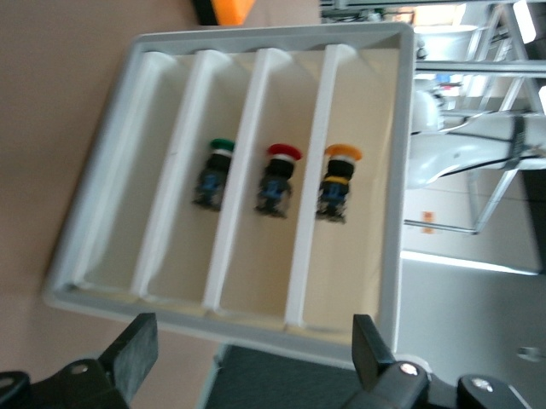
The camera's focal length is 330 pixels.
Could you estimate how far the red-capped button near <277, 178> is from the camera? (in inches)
14 inches.

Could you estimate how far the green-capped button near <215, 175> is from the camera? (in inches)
14 inches.

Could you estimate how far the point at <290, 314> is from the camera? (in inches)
9 inches.

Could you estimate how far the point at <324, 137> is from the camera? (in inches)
11 inches.

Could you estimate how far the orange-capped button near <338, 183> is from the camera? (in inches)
13 inches.

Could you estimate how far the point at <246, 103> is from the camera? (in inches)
12 inches.

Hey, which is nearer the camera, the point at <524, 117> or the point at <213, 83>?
The point at <213, 83>.

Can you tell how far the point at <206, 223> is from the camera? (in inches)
15 inches.

